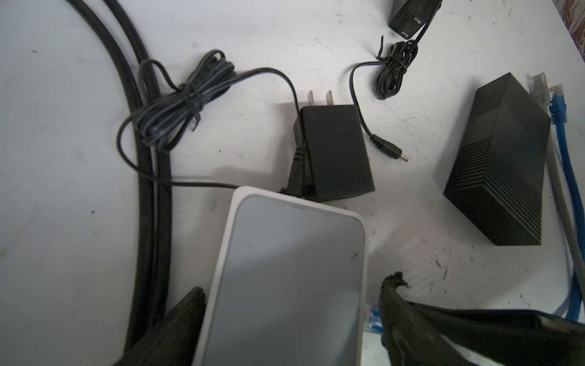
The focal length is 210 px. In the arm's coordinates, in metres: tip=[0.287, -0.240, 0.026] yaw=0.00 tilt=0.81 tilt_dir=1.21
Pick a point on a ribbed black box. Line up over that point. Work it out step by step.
Ribbed black box: pixel (494, 184)
Going straight down, the gripper lands at: (289, 297)
Offset right in the image: about 0.153 m
Offset up in the image: about 0.058 m
Image right, in the arm's axes = (cos(yaw), sin(yaw)) = (cos(0.00), sin(0.00)) = (1.000, 0.000)
Image up, in the arm's axes = (-sin(yaw), cos(yaw)) = (0.000, 1.000)
Move = offset right * image right + offset up * image up = 0.153 * (1.000, 0.000) + 0.058 * (0.000, 1.000) = (0.153, 0.058) m
Goal = tip + move = (0.287, -0.240) + (0.153, 0.058) = (0.440, -0.182) m
Length of the move = sqrt(0.153^2 + 0.058^2) = 0.164 m
Lined up before moving (within 0.02 m)? 0.164 >= 0.02, so no
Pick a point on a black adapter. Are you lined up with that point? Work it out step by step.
Black adapter: pixel (330, 168)
Going straight down, the gripper lands at: (289, 297)
Offset right in the image: about 0.020 m
Offset up in the image: about 0.057 m
Image right, in the arm's axes = (cos(yaw), sin(yaw)) = (cos(0.00), sin(0.00)) = (1.000, 0.000)
Image up, in the arm's axes = (-sin(yaw), cos(yaw)) = (0.000, 1.000)
Move = offset right * image right + offset up * image up = 0.020 * (1.000, 0.000) + 0.057 * (0.000, 1.000) = (0.020, 0.057) m
Goal = tip + move = (0.287, -0.240) + (0.020, 0.057) = (0.307, -0.183) m
Length of the move = sqrt(0.020^2 + 0.057^2) = 0.060 m
Lined up (within 0.02 m)? 0.060 >= 0.02, so no
